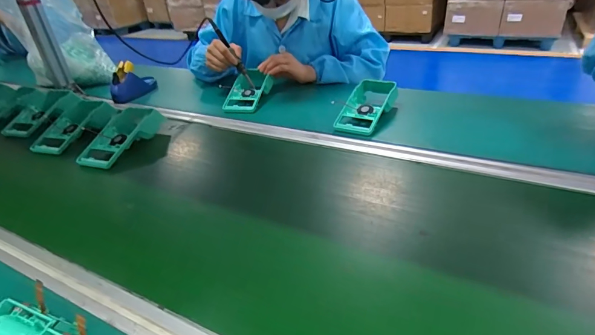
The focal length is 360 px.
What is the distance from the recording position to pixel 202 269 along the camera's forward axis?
1.662m

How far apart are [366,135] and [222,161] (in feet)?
3.667

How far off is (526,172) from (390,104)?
0.964 ft

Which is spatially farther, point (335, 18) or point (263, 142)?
point (263, 142)

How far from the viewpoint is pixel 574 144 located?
775 millimetres

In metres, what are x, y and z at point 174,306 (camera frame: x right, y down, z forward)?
(-0.540, 0.609, 1.596)

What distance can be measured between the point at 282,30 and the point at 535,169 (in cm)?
71.9

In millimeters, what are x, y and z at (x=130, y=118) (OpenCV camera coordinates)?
(-361, -105, 785)

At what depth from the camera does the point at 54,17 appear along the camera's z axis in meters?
1.020

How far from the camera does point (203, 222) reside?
169.7 centimetres

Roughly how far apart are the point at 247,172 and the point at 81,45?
3.014 ft

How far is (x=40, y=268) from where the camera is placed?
438mm

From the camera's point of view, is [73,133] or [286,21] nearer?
[73,133]

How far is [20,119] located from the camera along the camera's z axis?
883 millimetres

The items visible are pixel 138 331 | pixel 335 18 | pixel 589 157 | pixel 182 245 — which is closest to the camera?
pixel 138 331

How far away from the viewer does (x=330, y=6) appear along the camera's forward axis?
978 mm

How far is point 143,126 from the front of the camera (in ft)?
2.465

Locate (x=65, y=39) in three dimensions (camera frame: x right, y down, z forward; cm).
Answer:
(-68.1, -37.5, 106.6)

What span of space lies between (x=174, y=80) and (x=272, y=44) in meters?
0.352

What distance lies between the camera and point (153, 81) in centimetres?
106.3

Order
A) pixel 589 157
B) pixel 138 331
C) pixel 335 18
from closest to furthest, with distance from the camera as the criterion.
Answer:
pixel 138 331
pixel 589 157
pixel 335 18

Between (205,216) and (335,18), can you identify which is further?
(205,216)

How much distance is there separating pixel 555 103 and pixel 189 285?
1.510 meters
